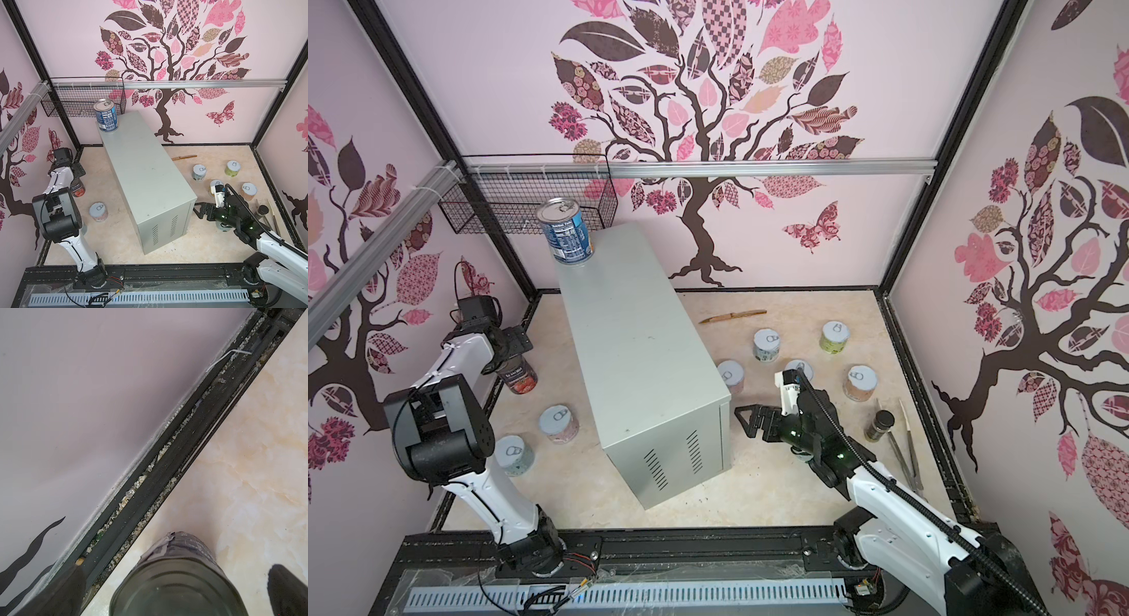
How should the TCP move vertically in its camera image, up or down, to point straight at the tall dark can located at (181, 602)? down
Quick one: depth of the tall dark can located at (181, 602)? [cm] 9.7
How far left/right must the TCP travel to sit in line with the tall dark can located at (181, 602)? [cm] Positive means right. 0.5
